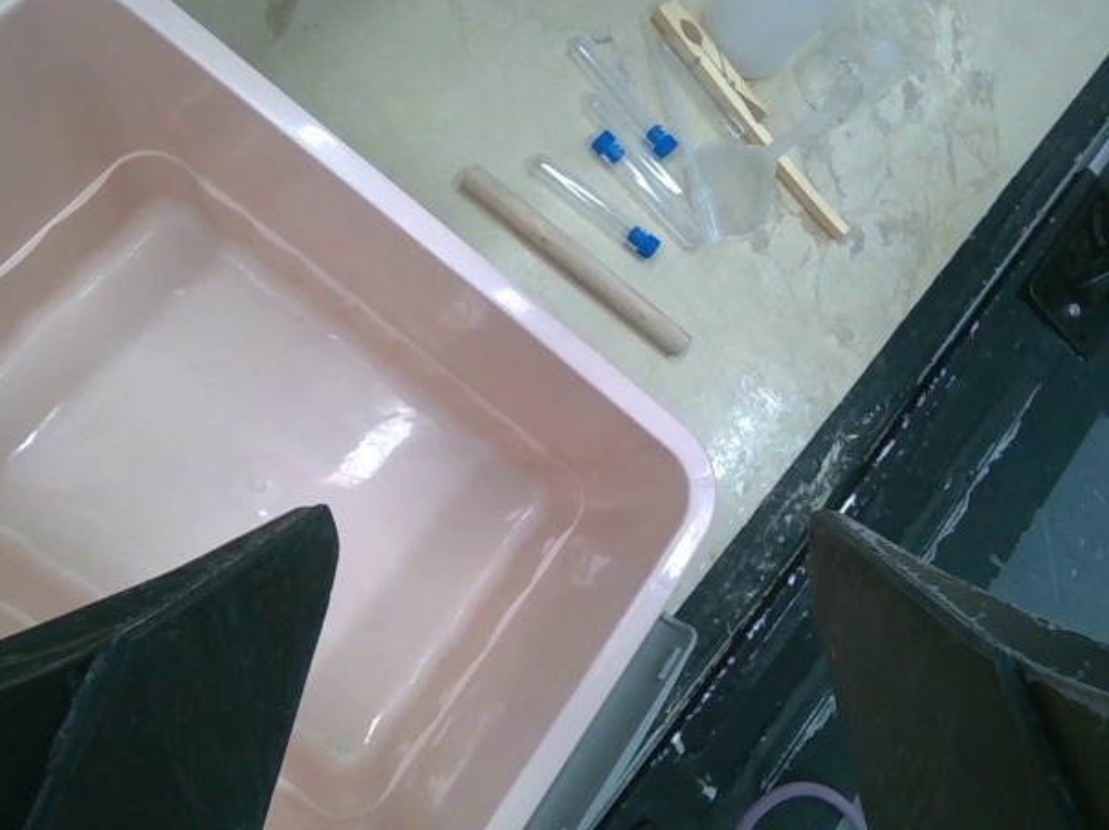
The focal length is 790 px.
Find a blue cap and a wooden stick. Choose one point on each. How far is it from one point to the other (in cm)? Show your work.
Blue cap: pixel (644, 239), depth ~ 44.6 cm
Wooden stick: pixel (486, 189), depth ~ 42.1 cm
Gap across the image ~ 8.8 cm
Depth gap = 44.6 - 42.1 = 2.5 cm
Straight-line distance = sqrt(gap across the image**2 + depth gap**2) = sqrt(8.8**2 + 2.5**2) = 9.1 cm
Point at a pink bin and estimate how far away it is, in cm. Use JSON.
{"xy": [167, 339], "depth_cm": 36.5}
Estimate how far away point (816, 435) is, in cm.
47.7
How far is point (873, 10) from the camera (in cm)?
53.7
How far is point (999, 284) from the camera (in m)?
0.54
